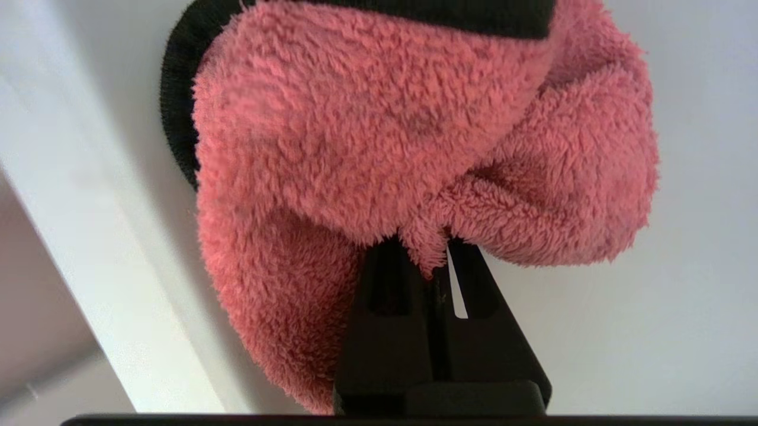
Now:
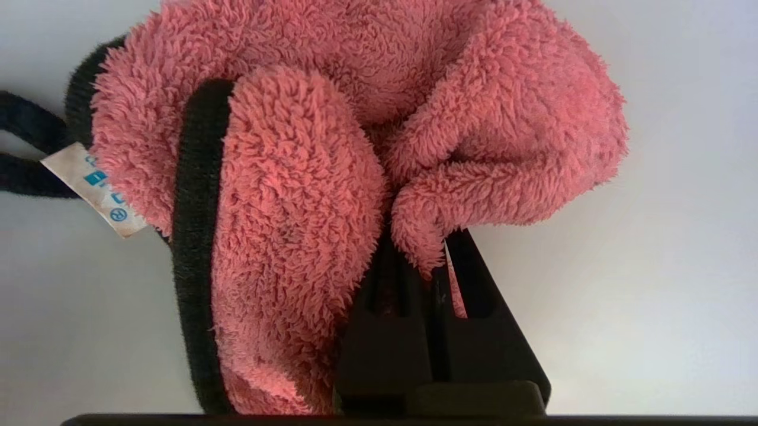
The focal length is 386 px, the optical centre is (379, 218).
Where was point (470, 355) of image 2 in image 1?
on the gripper
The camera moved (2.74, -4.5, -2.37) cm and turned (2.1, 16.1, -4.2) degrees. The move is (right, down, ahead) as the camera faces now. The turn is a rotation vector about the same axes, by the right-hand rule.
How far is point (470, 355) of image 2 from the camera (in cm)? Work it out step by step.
Match in image 1: it moves with the camera, so can't triangulate
Estimated depth ≈ 7.4 cm
